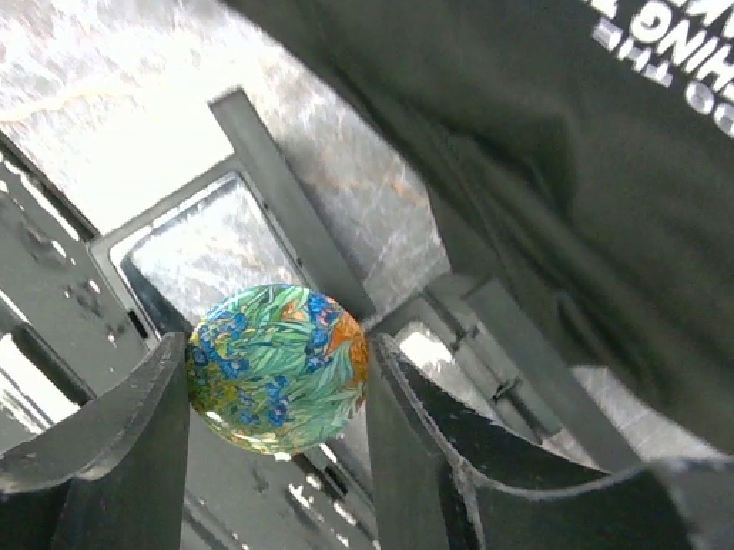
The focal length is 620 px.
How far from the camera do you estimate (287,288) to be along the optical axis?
139 mm

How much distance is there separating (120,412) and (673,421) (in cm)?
20.0

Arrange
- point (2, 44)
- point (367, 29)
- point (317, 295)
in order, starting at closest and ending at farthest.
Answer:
point (317, 295)
point (367, 29)
point (2, 44)

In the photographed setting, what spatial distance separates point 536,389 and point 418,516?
0.254 feet

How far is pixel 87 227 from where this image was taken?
23.2cm

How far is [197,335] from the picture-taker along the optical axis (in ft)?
0.44

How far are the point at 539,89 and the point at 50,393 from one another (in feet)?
0.68

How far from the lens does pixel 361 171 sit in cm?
22.9

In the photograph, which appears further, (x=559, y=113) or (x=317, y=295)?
(x=559, y=113)

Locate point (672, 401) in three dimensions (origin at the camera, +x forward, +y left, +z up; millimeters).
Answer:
(224, -103, -43)

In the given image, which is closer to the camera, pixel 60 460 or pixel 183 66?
pixel 60 460

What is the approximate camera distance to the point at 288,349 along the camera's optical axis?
0.435ft

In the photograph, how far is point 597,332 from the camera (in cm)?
22.2

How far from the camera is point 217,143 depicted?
0.743 feet

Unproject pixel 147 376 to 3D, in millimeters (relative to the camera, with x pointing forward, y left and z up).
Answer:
(109, 40, -19)

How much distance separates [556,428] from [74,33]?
0.21 m

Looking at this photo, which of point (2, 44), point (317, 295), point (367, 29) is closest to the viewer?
point (317, 295)

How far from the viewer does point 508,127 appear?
0.685 ft

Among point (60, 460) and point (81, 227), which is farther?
point (81, 227)

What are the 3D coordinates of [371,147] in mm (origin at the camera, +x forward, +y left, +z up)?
(229, -1, 47)

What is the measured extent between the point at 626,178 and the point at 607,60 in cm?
4.1

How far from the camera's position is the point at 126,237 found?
0.721ft

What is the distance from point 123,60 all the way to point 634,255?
0.20 meters
